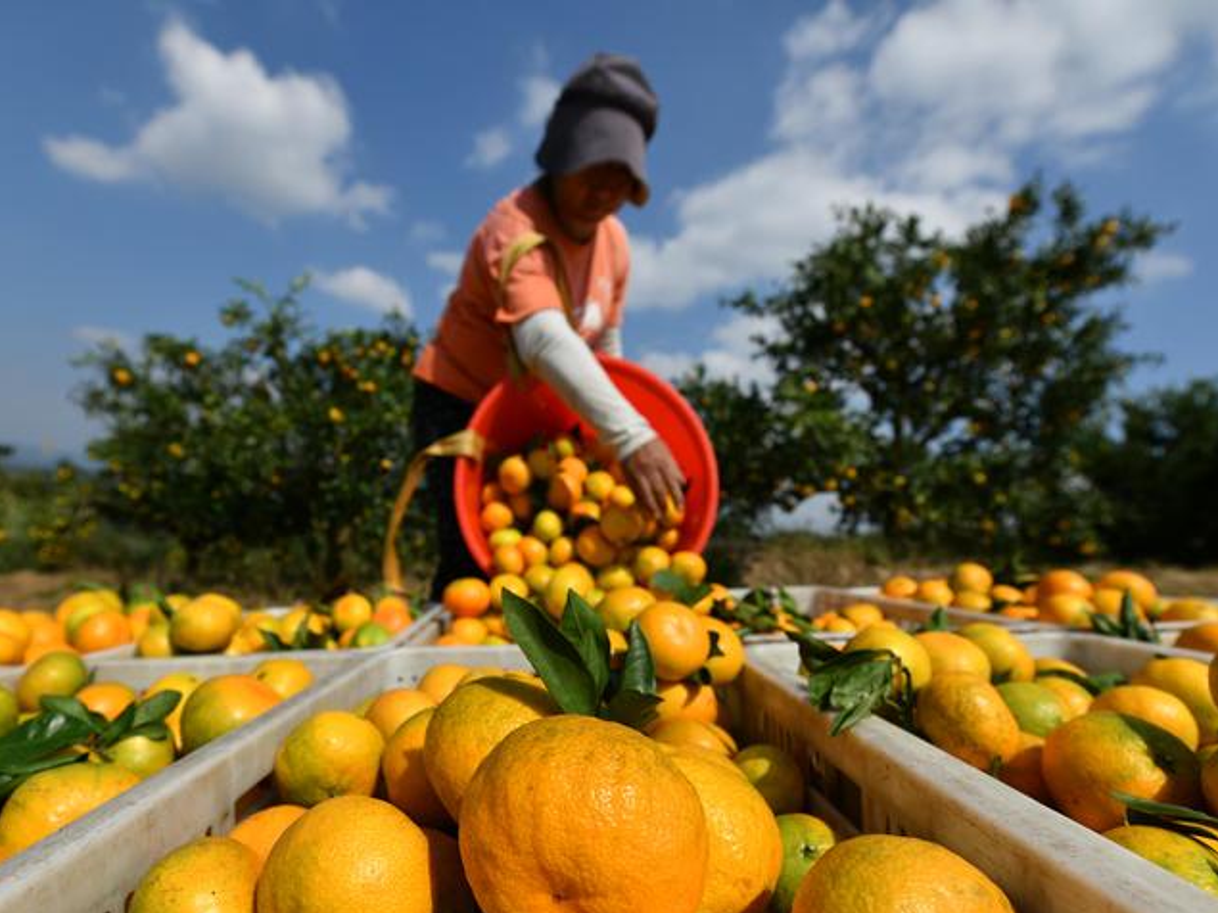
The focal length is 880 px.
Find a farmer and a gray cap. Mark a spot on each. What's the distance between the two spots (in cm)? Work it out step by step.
Farmer: pixel (551, 292), depth: about 167.1 cm
Gray cap: pixel (601, 121), depth: about 168.4 cm
Difference across the image: about 34.5 cm
Depth difference = 168.4 - 167.1 = 1.3 cm
Straight-line distance = sqrt(difference across the image^2 + depth difference^2) = sqrt(34.5^2 + 1.3^2) = 34.5 cm
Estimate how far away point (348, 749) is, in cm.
88.5
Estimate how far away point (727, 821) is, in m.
0.740
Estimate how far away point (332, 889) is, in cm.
69.1
